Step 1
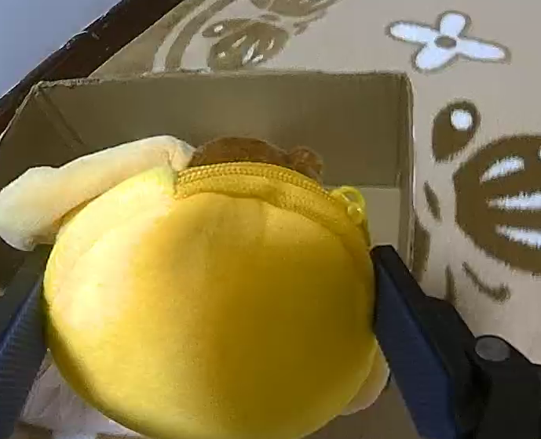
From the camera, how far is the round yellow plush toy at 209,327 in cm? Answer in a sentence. Along the camera's viewing axis, the round yellow plush toy at 209,327 is 9.7 centimeters out.
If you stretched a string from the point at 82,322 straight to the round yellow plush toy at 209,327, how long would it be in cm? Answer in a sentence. The vector from the point at 82,322 to the round yellow plush toy at 209,327 has a length of 2.7 centimeters.
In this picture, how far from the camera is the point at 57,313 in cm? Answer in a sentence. From where the picture was taken, the point at 57,313 is about 9.6 centimeters away.
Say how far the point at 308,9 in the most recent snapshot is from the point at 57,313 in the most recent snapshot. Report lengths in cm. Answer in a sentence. The distance of the point at 308,9 in the most recent snapshot from the point at 57,313 in the most recent snapshot is about 45.9 centimeters.
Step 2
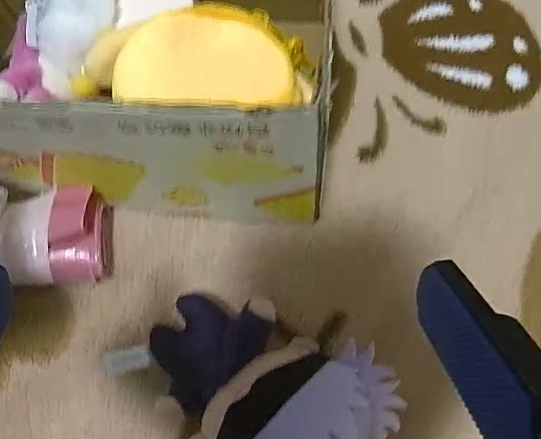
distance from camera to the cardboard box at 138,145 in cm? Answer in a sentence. The cardboard box at 138,145 is at a depth of 18.5 centimeters.
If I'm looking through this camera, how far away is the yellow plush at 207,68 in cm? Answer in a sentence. The camera's distance to the yellow plush at 207,68 comes out to 20.2 centimeters.
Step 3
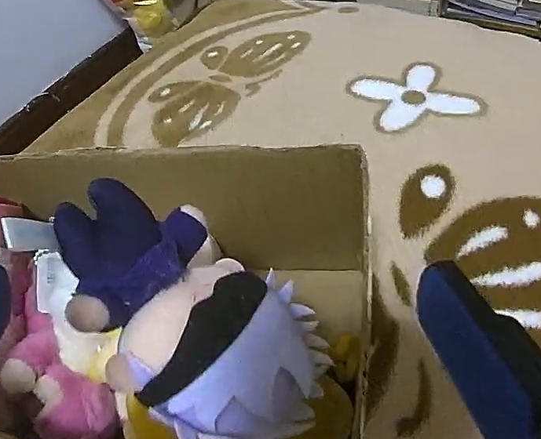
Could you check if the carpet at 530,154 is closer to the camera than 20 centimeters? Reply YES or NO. NO
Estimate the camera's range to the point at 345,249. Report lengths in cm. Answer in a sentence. Seen from the camera, the point at 345,249 lies at a depth of 26.7 centimeters.
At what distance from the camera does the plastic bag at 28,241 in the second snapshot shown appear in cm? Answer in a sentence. Looking through the camera, the plastic bag at 28,241 in the second snapshot shown is about 23.3 centimeters away.
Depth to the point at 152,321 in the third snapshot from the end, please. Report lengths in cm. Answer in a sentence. The camera's distance to the point at 152,321 in the third snapshot from the end comes out to 9.5 centimeters.
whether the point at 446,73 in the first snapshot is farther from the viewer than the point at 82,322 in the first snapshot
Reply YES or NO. YES
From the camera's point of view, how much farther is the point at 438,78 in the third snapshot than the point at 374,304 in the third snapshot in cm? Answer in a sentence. Relative to the camera, the point at 438,78 in the third snapshot is deeper than the point at 374,304 in the third snapshot by 11.0 centimeters.
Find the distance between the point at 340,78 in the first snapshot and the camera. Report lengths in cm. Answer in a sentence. The picture puts the point at 340,78 in the first snapshot at a depth of 24.5 centimeters.
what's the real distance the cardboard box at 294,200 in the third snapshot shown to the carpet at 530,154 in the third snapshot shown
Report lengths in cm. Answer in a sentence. distance from the cardboard box at 294,200 in the third snapshot shown to the carpet at 530,154 in the third snapshot shown is roughly 20.0 centimeters
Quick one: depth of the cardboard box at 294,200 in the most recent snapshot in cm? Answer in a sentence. The cardboard box at 294,200 in the most recent snapshot lies at roughly 23.5 centimeters from the camera.
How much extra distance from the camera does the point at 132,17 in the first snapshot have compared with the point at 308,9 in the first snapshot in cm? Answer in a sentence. Along the optical axis, the point at 132,17 in the first snapshot is offset behind the point at 308,9 in the first snapshot by 76.4 centimeters.
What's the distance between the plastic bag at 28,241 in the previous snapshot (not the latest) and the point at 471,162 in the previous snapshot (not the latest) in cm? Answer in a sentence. The distance of the plastic bag at 28,241 in the previous snapshot (not the latest) from the point at 471,162 in the previous snapshot (not the latest) is about 24.6 centimeters.
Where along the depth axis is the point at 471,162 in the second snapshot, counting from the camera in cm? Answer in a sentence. The camera's distance to the point at 471,162 in the second snapshot comes out to 25.8 centimeters.
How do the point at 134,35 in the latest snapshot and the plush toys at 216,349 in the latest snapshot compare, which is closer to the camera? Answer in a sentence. Of the point at 134,35 in the latest snapshot and the plush toys at 216,349 in the latest snapshot, nearest the camera position is the plush toys at 216,349 in the latest snapshot.
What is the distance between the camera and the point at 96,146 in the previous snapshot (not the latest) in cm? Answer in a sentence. Relative to the camera, the point at 96,146 in the previous snapshot (not the latest) sits at a depth of 18.9 centimeters.
